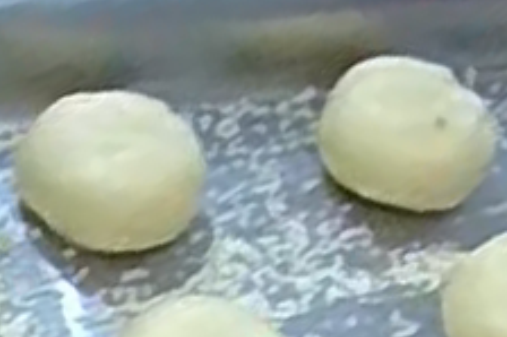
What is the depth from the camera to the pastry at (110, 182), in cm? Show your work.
Edges: (15, 171), (205, 171)
Real span across the view ≈ 5.6 cm
Span in pixels = 205 - 15 = 190 px
Focal length ≈ 1540 px
Depth = focal length × real span / span in pixels = 1540 × 5.6 / 190 = 45.4 cm
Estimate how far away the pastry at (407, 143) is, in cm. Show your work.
Edges: (316, 133), (498, 134)
Real span across the view ≈ 5.7 cm
Span in pixels = √((498 - 316)² + (134 - 133)²) = 182 px
Depth = focal length × real span / span in pixels = 1540 × 5.7 / 182 = 48.2 cm
